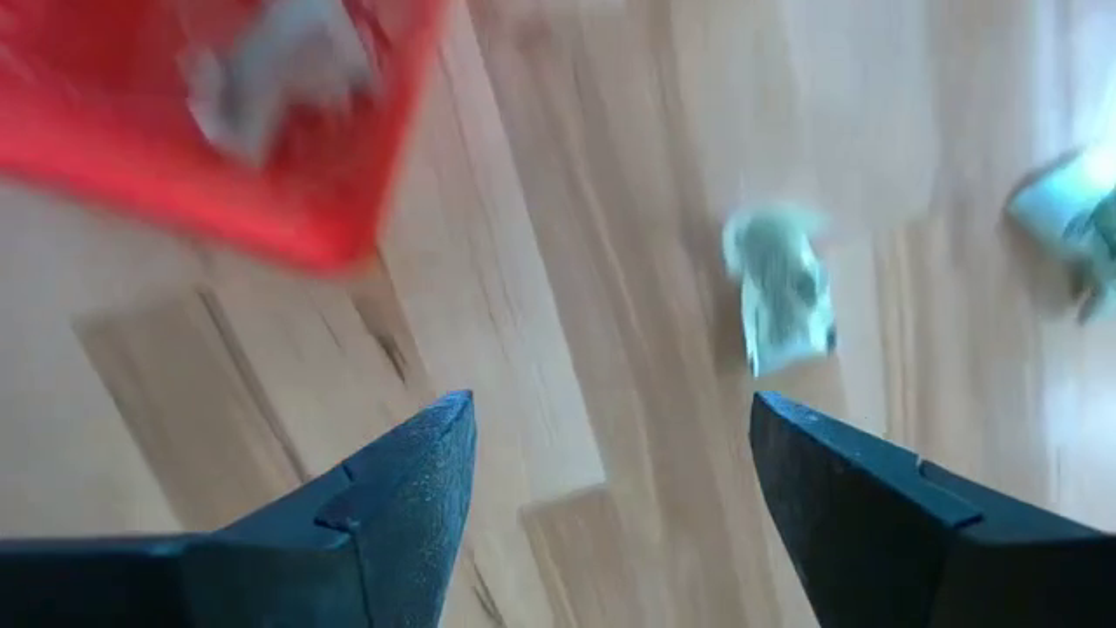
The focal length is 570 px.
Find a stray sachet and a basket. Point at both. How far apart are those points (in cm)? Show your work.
Stray sachet: pixel (773, 262), depth ≈ 18.0 cm
Basket: pixel (102, 138), depth ≈ 12.2 cm
Gap in the image plane ≈ 16.8 cm
Depth gap = 18.0 − 12.2 = 5.8 cm
Distance = √(gap in the image plane² + depth gap²) = √(16.8² + 5.8²) = 17.8 cm
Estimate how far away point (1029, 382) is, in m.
0.21
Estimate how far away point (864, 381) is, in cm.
19.9
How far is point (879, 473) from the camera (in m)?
0.07
